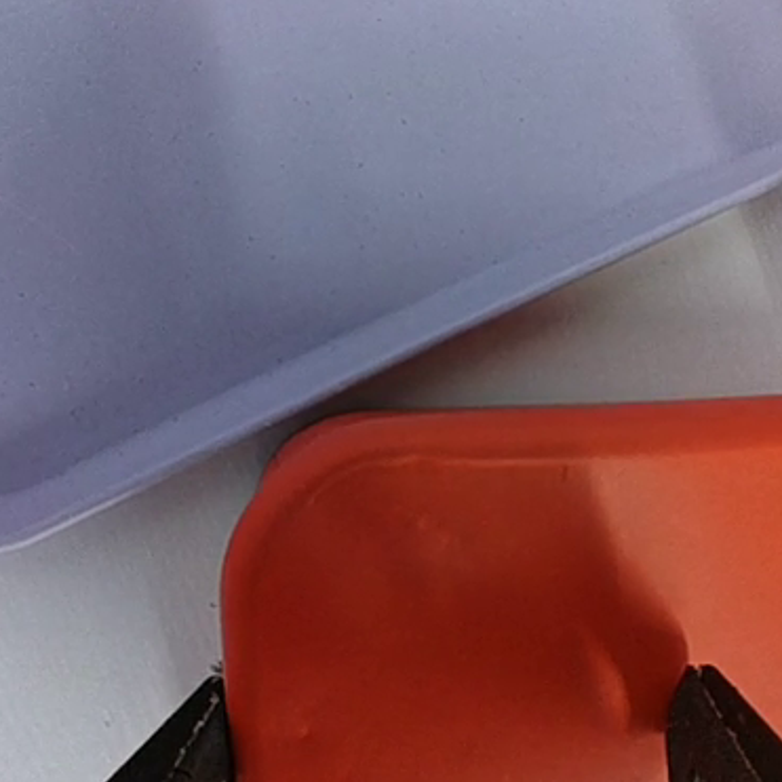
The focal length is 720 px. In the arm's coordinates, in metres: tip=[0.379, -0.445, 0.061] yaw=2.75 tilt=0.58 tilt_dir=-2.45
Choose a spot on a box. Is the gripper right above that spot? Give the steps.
Box: at (652, 549)
Going straight down, the gripper lands at: (460, 715)
Gap right in the picture ≈ 0.024 m
Gap up in the picture ≈ 0.025 m
Picture right, in the arm's axes = (cos(yaw), sin(yaw)) = (cos(2.75), sin(2.75)) = (-0.924, 0.382)
Picture up, in the arm's axes = (-sin(yaw), cos(yaw)) = (-0.382, -0.924)
Move = gap right · picture right + gap up · picture up = 0.024 · (-0.924, 0.382) + 0.025 · (-0.382, -0.924) = (-0.032, -0.014) m
New position = tip + move = (0.379, -0.445) + (-0.032, -0.014) = (0.347, -0.459) m
Distance to move = √((-0.032)² + (-0.014)²) = 0.035 m
Lined up (within 0.02 m)? 0.035 ≥ 0.02, so no
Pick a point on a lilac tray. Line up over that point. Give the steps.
Lilac tray: at (336, 127)
Going straight down, the gripper lands at: (460, 715)
Gap right in the picture ≈ -0.013 m
Gap up in the picture ≈ 0.101 m
Picture right, in the arm's axes = (cos(yaw), sin(yaw)) = (cos(2.75), sin(2.75)) = (-0.924, 0.382)
Picture up, in the arm's axes = (-sin(yaw), cos(yaw)) = (-0.382, -0.924)
Move = gap right · picture right + gap up · picture up = -0.013 · (-0.924, 0.382) + 0.101 · (-0.382, -0.924) = (-0.027, -0.098) m
New position = tip + move = (0.379, -0.445) + (-0.027, -0.098) = (0.352, -0.543) m
Distance to move = √((-0.027)² + (-0.098)²) = 0.102 m
Lined up to begin with (within 0.02 m)? 0.102 ≥ 0.02, so no
